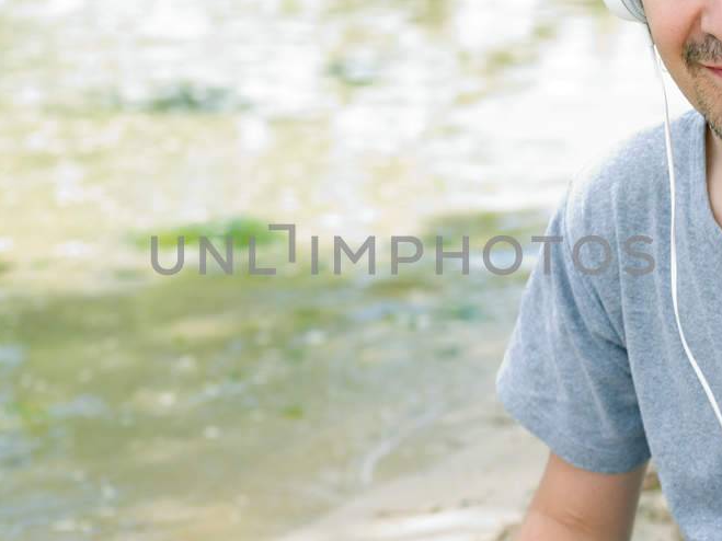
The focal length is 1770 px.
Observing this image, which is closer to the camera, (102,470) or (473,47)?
(102,470)

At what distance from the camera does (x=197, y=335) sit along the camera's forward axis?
500cm

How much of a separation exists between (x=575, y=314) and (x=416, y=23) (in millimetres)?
7909

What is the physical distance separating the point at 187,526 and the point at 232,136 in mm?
3557

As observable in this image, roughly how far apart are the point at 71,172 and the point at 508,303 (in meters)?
2.24

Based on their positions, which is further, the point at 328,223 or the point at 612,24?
the point at 612,24

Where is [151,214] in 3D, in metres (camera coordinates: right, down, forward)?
(-0.72, -0.20, 6.14)

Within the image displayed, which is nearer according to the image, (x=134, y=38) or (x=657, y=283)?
(x=657, y=283)

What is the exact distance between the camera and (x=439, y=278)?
5383 millimetres

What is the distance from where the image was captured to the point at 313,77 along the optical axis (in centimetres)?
839

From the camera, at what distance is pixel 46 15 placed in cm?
1028

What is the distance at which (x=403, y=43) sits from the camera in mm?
9289

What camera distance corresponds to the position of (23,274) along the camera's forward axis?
557 centimetres

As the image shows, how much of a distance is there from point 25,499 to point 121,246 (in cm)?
188

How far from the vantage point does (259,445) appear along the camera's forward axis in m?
4.26

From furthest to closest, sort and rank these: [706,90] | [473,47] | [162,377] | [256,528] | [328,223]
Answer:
[473,47] → [328,223] → [162,377] → [256,528] → [706,90]

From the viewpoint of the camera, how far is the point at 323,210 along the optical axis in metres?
6.13

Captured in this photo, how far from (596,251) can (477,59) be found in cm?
681

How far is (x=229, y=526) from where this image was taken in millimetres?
3822

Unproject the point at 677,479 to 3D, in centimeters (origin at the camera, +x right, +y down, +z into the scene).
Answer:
(36, 24, 200)

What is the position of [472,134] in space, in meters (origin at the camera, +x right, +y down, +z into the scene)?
(0.45, -0.55, 7.16)

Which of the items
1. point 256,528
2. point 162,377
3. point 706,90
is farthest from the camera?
point 162,377

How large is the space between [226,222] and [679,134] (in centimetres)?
404
